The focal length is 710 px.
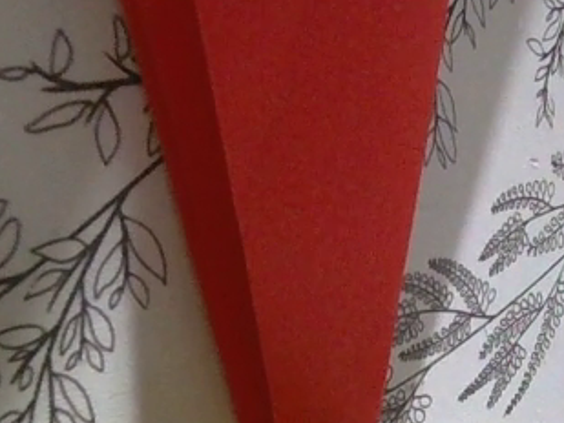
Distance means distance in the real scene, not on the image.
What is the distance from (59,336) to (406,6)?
1.99 inches

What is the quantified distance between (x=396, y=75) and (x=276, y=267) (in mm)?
26

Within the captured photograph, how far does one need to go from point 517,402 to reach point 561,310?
0.063 ft

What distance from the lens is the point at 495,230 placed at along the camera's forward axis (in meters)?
0.11

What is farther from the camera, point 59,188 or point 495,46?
point 495,46

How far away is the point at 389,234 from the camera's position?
0.08 m

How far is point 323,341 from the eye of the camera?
0.08m

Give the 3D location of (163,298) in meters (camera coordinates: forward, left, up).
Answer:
(0.073, 0.012, -0.009)

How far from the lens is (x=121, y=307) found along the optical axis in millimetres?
71

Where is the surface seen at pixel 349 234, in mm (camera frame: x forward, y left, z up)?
(79, -8, -3)

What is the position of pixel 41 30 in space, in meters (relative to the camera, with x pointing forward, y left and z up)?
(0.065, 0.020, 0.016)

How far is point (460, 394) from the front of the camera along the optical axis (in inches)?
4.17

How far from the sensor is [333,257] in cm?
7.8

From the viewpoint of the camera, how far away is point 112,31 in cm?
6.9

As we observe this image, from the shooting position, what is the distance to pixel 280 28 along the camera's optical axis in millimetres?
73

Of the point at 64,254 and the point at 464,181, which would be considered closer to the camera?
the point at 64,254

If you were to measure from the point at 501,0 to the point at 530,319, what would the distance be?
52 mm

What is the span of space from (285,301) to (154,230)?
0.051ft

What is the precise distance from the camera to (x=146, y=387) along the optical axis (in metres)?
0.07
